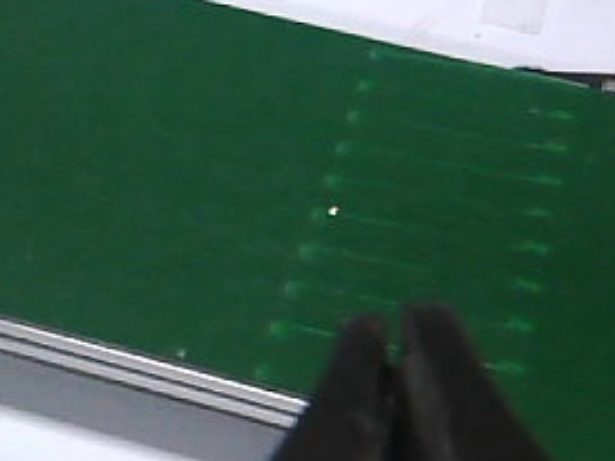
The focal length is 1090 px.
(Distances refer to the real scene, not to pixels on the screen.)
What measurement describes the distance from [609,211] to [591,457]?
0.087 metres

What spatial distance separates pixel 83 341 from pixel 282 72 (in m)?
0.121

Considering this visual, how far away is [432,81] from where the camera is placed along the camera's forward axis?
40.1cm

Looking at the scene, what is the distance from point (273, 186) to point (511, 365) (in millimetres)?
101

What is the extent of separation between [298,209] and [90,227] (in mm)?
69

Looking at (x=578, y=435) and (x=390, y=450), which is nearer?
(x=390, y=450)

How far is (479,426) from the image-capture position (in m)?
0.089

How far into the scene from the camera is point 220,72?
16.05 inches

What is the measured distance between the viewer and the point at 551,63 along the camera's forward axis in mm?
492

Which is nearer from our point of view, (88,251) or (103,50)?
(88,251)

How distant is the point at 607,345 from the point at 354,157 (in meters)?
0.107

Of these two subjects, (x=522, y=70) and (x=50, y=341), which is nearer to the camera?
(x=50, y=341)

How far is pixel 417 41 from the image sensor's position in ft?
1.644

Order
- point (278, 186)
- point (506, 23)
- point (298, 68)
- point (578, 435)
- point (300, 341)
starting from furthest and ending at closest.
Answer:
point (506, 23) > point (298, 68) > point (278, 186) > point (300, 341) > point (578, 435)

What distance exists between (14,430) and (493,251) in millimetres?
183

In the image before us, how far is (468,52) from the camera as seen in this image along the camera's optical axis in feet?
1.629

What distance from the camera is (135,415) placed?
414 mm

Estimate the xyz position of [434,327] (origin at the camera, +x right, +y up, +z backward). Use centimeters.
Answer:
(1.3, -1.0, -10.9)

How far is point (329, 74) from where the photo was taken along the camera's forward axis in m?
0.405

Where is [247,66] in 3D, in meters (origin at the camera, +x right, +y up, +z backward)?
(-0.023, 0.061, -0.409)

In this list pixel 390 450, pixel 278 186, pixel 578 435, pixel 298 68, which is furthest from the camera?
pixel 298 68

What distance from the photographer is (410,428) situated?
0.093m

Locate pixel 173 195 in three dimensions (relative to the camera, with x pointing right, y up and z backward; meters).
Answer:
(-0.046, 0.012, -0.380)
